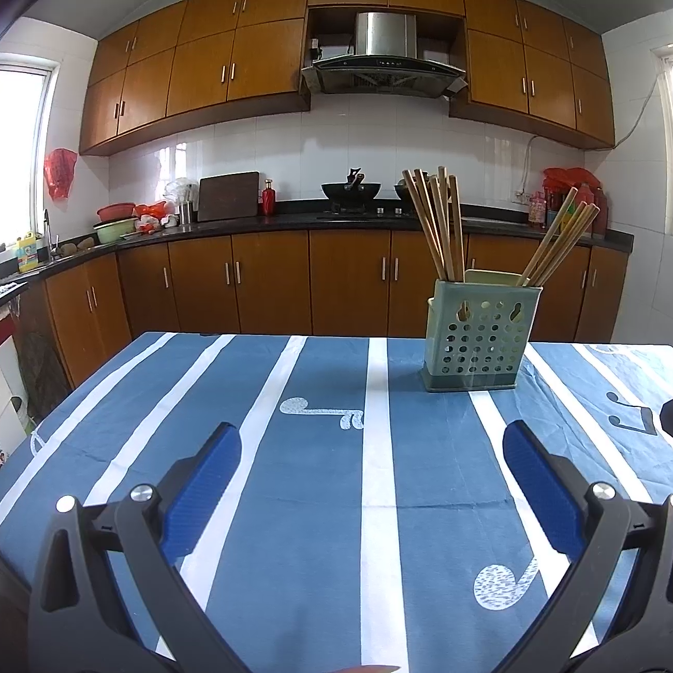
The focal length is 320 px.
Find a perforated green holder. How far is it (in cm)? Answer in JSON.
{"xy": [479, 323], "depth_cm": 35.7}
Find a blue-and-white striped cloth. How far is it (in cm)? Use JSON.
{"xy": [372, 529], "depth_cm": 21.3}
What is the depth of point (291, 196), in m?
1.816
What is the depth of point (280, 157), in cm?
171.1
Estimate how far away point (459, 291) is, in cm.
33.5
